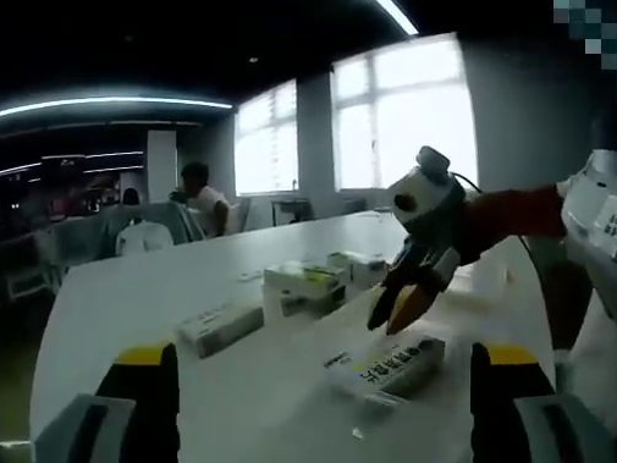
[request] Of the two, the point at 227,436 and the point at 429,262, which one is farther back?
[reply] Looks like the point at 429,262.
[request] How far is the point at 230,181 from the point at 435,227 (metres)?
[reply] That's roughly 4.984 metres.
[request] Is it the point at 241,286 or the point at 218,153 that's farther from the camera?
[reply] The point at 218,153 sits farther back.
[request] Where along the depth axis is the point at 435,227, counting from the camera (metres)?
[reply] I'd estimate 0.257 metres.
[request] How far is the point at 230,181 from where the picture was taken (metres)?
[reply] The depth is 4.848 metres.
[request] The point at 445,222 is how far from the camera (metres)?
[reply] That's 0.254 metres.
